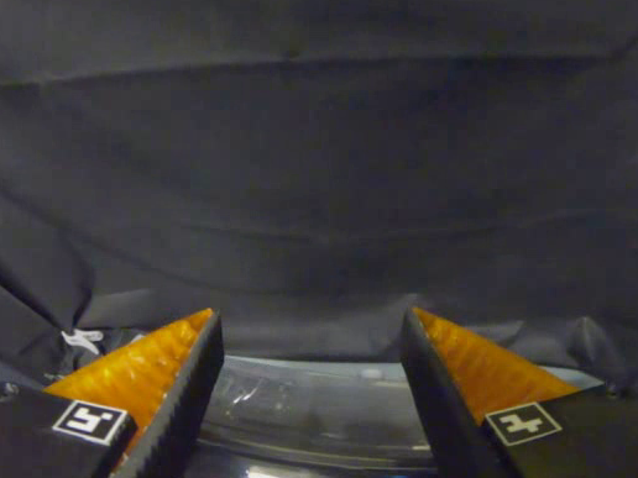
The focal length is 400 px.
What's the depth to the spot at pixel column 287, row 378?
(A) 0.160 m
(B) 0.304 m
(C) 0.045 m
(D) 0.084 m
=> B
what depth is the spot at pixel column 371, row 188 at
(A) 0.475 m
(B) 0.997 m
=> A
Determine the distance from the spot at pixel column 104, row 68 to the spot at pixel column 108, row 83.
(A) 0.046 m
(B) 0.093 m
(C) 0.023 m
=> C
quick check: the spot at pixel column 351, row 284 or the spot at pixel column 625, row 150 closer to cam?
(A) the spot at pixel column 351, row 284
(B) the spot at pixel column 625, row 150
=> B
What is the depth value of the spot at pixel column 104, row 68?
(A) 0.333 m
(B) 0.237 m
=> A
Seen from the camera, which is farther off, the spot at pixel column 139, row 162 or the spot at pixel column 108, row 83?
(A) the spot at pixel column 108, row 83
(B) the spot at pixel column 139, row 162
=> B
